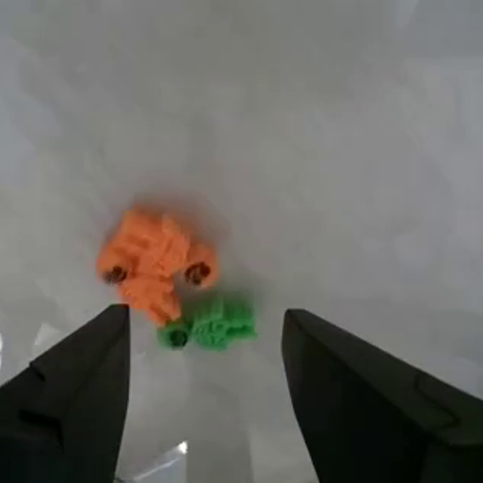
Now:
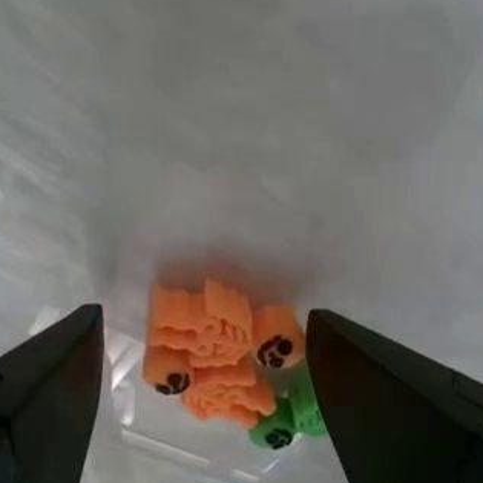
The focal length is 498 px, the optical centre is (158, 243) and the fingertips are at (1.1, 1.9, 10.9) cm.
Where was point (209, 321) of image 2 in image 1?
[160, 241]
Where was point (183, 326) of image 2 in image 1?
[142, 239]
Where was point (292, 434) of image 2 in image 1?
[187, 337]
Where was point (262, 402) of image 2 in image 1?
[173, 307]
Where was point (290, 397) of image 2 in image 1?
[194, 310]
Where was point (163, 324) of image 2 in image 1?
[129, 233]
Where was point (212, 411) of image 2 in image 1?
[136, 304]
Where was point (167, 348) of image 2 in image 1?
[124, 251]
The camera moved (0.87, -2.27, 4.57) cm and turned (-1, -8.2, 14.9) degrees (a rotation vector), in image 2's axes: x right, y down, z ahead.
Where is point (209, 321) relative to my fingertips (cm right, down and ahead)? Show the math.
Same point in image 1: (160, 241)
Lens distortion: small
With the camera's turn undone = (160, 241) rotated by (1, 8.2, -14.9) degrees = (229, 223)
Parallax in y = 223 - 321 = -98 px
Pixels from centre = 223 - 243 = -20 px
Depth = (focal length * move down - pixels from centre * move ahead) / parallax = (498 * (-2.27) - (-20) * 4.57) / (-98) = (-1130.46 - (-91.4)) / (-98) = -1039.06 / (-98) = 10.6 cm
Right of the camera = (x - centre x) * depth / focal length = (209 - 158) * 10.6 / 498 = 1.1 cm
Down from the camera = (y - centre y) * depth / focal length = (321 - 243) * 10.6 / 498 = 1.7 cm
Offset = (right, down, depth) - fingertips = (1.1, 1.7, 10.6) - (1.1, 1.9, 10.9) = (0.0, -0.2, -0.3) cm
Between the fingers? yes
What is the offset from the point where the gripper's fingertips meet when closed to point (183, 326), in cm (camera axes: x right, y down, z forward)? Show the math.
Same point in image 1: (142, 239)
Lens distortion: small
With the camera's turn undone = (142, 239) rotated by (1, 8.2, -14.9) degrees = (211, 225)
Parallax in y = 225 - 326 = -101 px
Pixels from centre = 225 - 243 = -18 px
Depth = (focal length * move down - pixels from centre * move ahead) / parallax = (498 * (-2.27) - (-18) * 4.57) / (-101) = (-1130.46 - (-82.26)) / (-101) = -1048.2 / (-101) = 10.4 cm
Right of the camera = (x - centre x) * depth / focal length = (183 - 158) * 10.4 / 498 = 0.5 cm
Down from the camera = (y - centre y) * depth / focal length = (326 - 243) * 10.4 / 498 = 1.7 cm
Offset = (right, down, depth) - fingertips = (0.5, 1.7, 10.4) - (1.1, 1.9, 10.9) = (-0.6, -0.2, -0.5) cm
Between the fingers? yes
